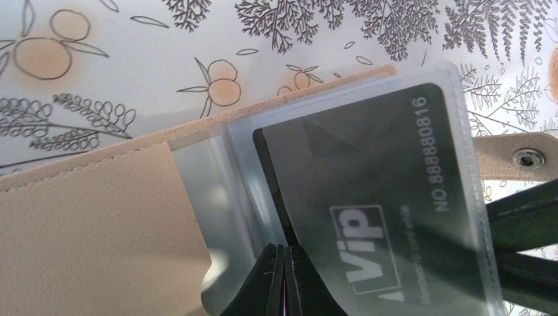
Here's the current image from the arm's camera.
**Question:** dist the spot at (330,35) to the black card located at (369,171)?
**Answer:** The segment joining the spot at (330,35) and the black card located at (369,171) has a length of 6.4 centimetres.

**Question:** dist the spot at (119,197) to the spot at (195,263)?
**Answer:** The segment joining the spot at (119,197) and the spot at (195,263) has a length of 2.8 centimetres.

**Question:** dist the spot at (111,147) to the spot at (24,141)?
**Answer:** The segment joining the spot at (111,147) and the spot at (24,141) has a length of 1.9 centimetres.

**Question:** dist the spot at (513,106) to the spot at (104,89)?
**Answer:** The segment joining the spot at (513,106) and the spot at (104,89) has a length of 22.0 centimetres.

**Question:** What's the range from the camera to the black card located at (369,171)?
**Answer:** The black card located at (369,171) appears at a camera distance of 7.4 centimetres.

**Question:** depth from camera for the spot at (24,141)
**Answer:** From the lens, the spot at (24,141) is about 7.1 centimetres away.

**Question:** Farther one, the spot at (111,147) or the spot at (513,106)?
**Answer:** Of the spot at (111,147) and the spot at (513,106), the more remote from the camera is the spot at (513,106).

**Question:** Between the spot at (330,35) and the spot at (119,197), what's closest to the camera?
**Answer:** From the camera's viewpoint, the closer of the spot at (330,35) and the spot at (119,197) is the spot at (119,197).

